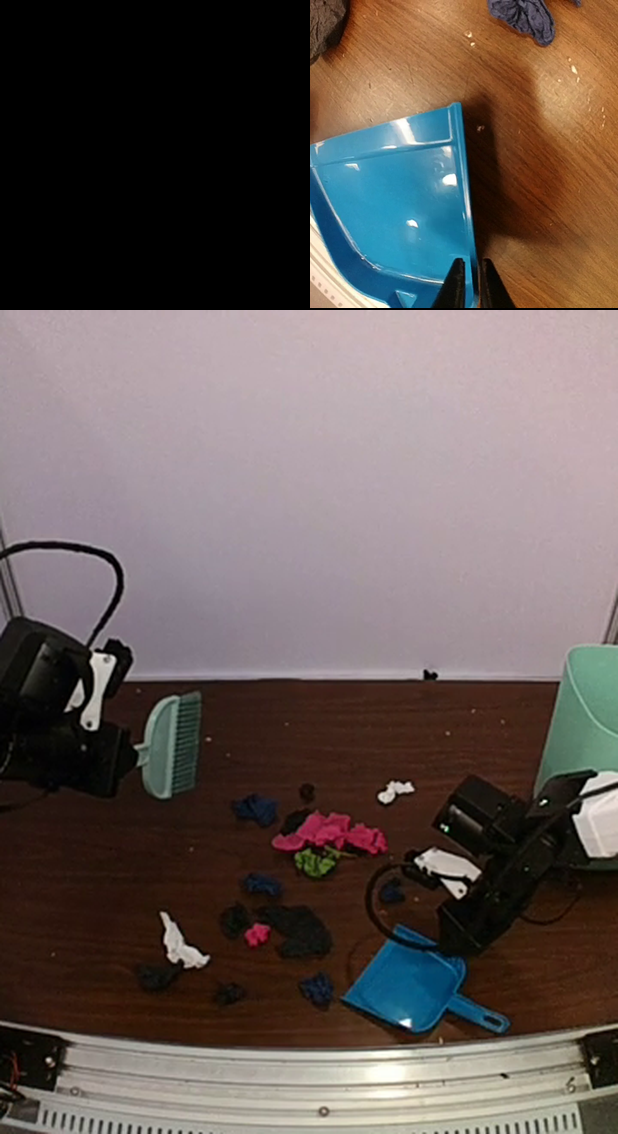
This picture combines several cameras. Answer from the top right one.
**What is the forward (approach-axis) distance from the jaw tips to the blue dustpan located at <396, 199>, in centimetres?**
2.9

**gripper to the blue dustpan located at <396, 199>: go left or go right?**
left

